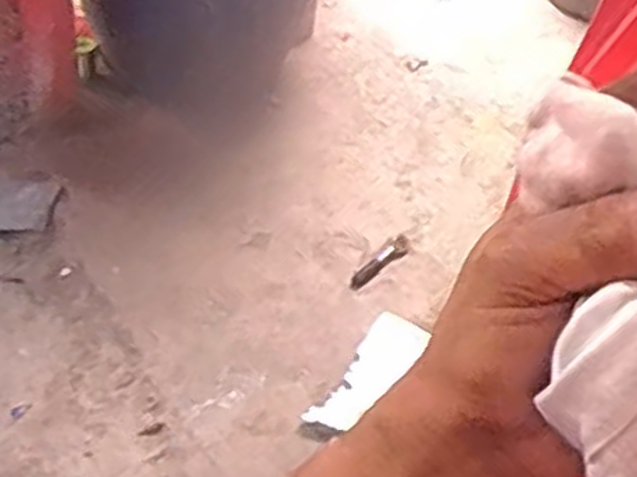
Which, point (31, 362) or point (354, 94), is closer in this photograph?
point (31, 362)

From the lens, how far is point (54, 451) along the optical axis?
3.850ft

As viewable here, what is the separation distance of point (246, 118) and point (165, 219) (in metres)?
0.38

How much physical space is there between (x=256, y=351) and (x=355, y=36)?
3.557 ft

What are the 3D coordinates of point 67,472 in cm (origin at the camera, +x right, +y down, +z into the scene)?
(-33.2, 30.9, 115.0)

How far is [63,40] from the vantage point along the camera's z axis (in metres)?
1.63

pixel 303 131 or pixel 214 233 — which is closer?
pixel 214 233

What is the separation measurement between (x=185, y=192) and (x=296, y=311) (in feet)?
1.07

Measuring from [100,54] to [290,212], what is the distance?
55.4cm

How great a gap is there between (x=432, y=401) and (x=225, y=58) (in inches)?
63.72

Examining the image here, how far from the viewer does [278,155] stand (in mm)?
1708

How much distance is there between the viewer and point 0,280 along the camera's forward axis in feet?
4.50

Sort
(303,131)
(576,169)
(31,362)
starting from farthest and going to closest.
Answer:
1. (303,131)
2. (31,362)
3. (576,169)

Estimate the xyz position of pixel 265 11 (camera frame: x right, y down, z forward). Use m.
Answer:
(-0.108, -0.465, 1.801)

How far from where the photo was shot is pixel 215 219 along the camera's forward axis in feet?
5.00

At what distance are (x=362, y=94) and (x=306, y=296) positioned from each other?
2.138 feet

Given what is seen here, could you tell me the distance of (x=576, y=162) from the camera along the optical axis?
0.864ft

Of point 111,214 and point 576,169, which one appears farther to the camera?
point 111,214

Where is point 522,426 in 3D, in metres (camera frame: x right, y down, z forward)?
(0.065, 0.060, 0.286)

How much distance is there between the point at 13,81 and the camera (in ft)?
4.98

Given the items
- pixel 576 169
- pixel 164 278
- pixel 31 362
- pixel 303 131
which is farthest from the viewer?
pixel 303 131

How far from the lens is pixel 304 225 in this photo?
155.4 cm

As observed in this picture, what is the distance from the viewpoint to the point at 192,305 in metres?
1.37
